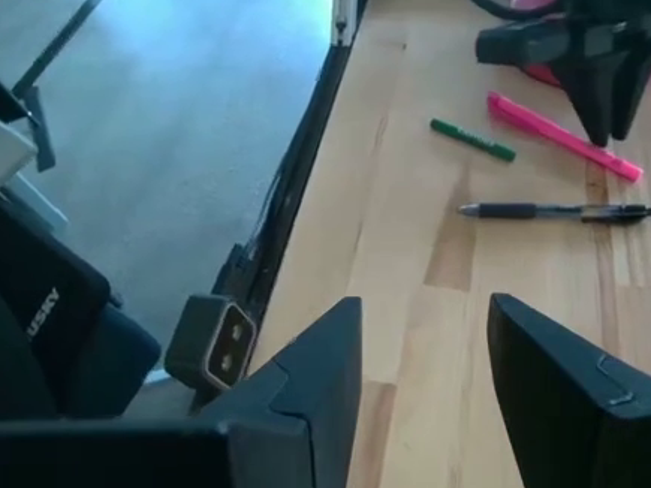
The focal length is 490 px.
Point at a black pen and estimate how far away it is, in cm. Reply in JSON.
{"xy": [618, 214], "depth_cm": 33.7}
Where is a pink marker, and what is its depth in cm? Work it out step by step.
Position in the image: (506, 110)
Edges: (488, 101), (639, 176)
Size in pixels = sqrt((639 - 488)^2 + (176 - 101)^2) = 169 px
True size ≈ 13.0 cm
Depth = focal length * true size / size in pixels = 490 * 13.0 / 169 = 37.7 cm
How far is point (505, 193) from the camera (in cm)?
36.0
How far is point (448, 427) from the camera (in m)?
0.277
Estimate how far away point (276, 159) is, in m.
1.406
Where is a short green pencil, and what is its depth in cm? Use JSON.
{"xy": [496, 148], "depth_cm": 37.8}
